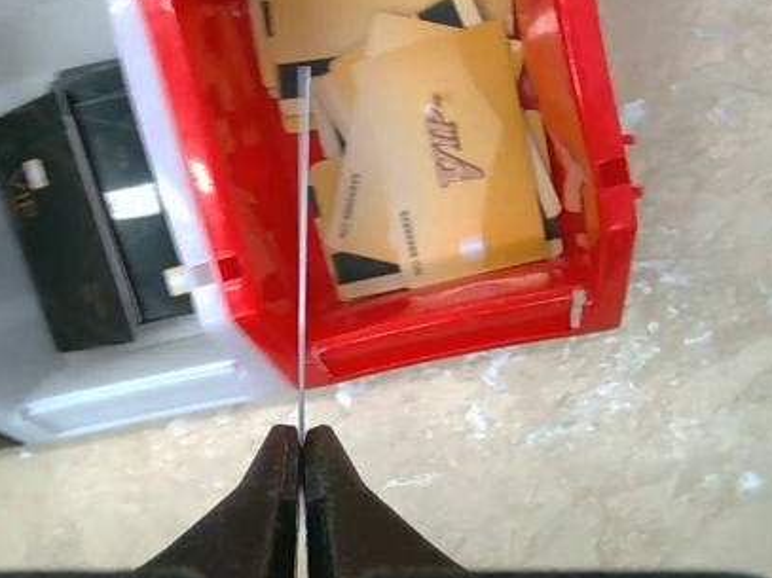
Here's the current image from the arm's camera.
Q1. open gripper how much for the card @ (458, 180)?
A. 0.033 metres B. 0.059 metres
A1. B

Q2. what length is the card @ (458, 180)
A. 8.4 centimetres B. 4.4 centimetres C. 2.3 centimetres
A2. A

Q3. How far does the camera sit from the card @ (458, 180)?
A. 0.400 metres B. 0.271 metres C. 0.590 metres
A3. B

